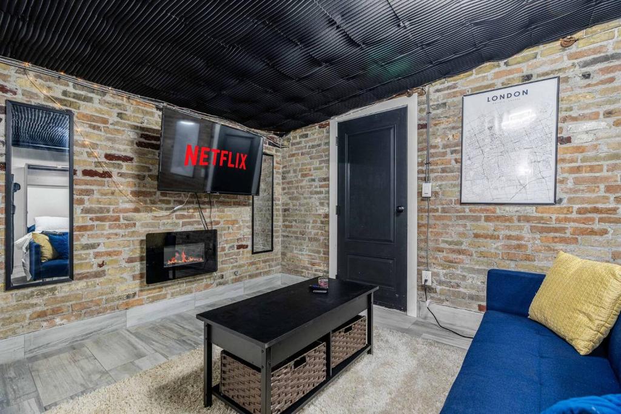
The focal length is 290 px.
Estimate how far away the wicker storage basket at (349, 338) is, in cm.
201.8
